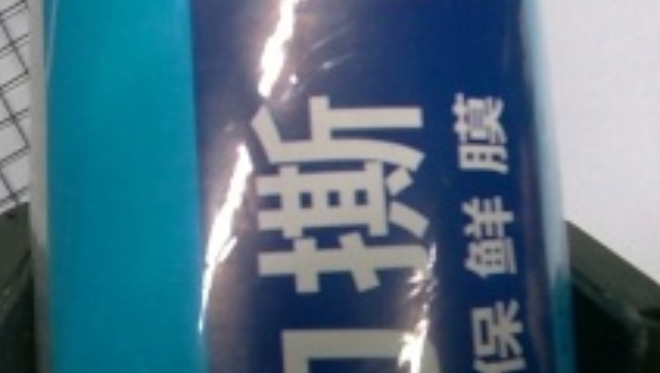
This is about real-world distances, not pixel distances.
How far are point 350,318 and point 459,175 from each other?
0.055 feet

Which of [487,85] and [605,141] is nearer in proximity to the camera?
[487,85]

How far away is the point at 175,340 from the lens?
0.190 feet

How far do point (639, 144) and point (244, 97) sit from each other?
246mm

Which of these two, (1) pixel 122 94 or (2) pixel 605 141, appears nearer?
(1) pixel 122 94

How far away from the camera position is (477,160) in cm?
6.6

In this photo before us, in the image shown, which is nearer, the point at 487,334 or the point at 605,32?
the point at 487,334

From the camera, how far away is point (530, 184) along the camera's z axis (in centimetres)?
6.9

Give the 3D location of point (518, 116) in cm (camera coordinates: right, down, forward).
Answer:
(1.7, -0.7, 6.9)

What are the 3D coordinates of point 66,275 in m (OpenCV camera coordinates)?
(-0.025, 0.009, 0.062)

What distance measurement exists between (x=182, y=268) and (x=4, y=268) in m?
0.028

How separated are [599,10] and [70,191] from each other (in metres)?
0.265

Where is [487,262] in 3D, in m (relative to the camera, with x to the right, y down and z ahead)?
(0.014, 0.007, 0.065)

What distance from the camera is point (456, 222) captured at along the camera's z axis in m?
0.064

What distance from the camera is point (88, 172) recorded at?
2.40 inches

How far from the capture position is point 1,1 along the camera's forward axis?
9.62 inches

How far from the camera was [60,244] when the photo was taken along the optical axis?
62 millimetres

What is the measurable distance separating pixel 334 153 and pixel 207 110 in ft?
0.039

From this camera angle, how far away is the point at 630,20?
28.6 centimetres

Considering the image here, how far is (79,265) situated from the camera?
61 millimetres
